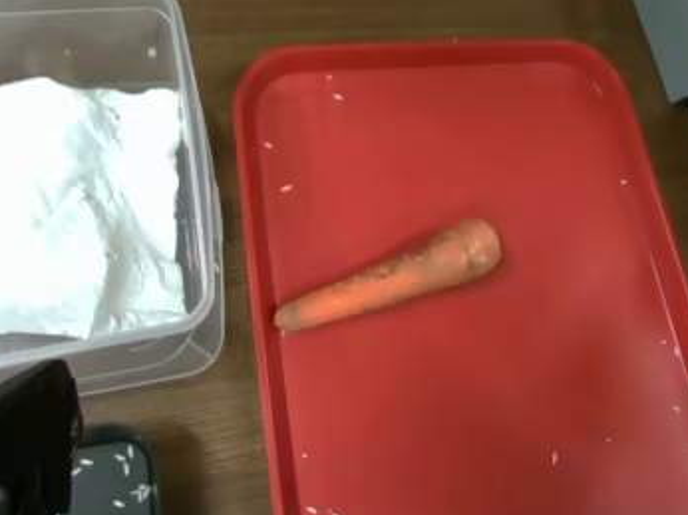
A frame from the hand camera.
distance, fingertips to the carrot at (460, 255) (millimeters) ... 305
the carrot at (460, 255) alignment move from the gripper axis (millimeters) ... 39 right, 152 down
